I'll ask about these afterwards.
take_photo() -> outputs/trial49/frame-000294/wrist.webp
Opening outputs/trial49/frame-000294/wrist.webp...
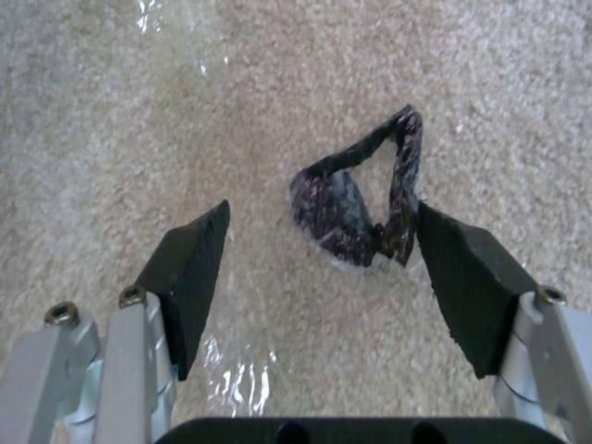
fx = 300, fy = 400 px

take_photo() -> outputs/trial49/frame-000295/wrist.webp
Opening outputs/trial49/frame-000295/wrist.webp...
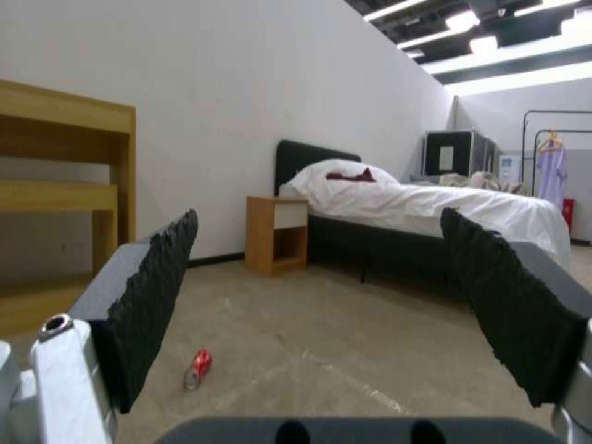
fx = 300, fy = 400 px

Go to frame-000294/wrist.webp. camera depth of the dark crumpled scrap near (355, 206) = 130 mm
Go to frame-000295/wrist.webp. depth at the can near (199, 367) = 1058 mm
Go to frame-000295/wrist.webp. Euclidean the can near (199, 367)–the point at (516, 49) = 7938 mm
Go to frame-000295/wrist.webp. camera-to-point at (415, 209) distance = 1953 mm
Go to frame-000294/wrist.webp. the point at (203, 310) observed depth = 101 mm
